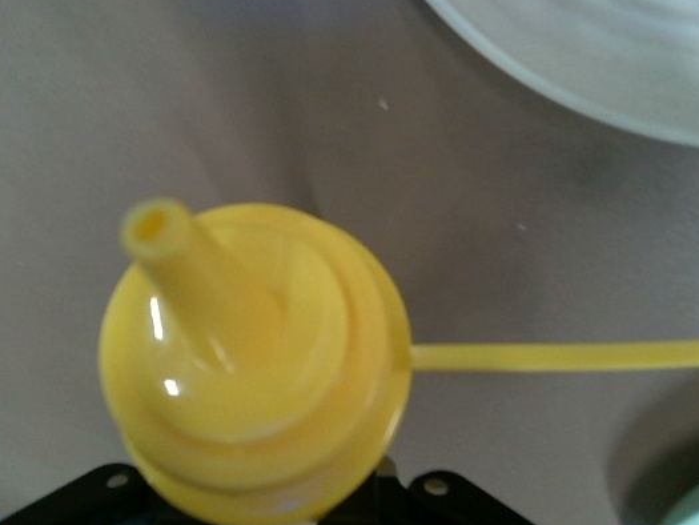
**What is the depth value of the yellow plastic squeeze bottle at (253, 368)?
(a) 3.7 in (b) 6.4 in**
a

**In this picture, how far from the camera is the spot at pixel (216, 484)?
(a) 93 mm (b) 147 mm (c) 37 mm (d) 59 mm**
a

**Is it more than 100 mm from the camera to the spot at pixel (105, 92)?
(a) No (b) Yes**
b

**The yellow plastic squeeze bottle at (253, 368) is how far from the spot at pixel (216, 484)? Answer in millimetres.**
21 mm

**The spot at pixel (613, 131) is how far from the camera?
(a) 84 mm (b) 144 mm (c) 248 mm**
b

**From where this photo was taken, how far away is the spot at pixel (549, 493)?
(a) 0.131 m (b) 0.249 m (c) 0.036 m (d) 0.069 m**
b

